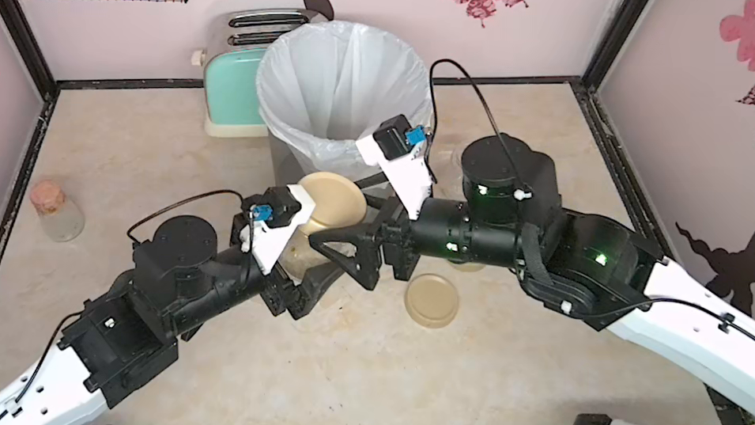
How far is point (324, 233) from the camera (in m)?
0.558
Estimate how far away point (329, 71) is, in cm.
96.4
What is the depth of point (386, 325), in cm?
90.2
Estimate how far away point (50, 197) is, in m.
0.920
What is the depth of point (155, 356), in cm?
51.0
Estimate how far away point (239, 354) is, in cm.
87.6
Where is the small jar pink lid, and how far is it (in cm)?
(59, 214), 93.8 cm
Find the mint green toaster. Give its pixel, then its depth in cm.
(232, 68), 102.5 cm
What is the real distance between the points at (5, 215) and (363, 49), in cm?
74.0
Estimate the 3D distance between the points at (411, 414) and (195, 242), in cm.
50.6
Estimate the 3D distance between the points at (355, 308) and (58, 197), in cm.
51.0
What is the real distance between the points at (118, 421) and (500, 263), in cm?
60.2
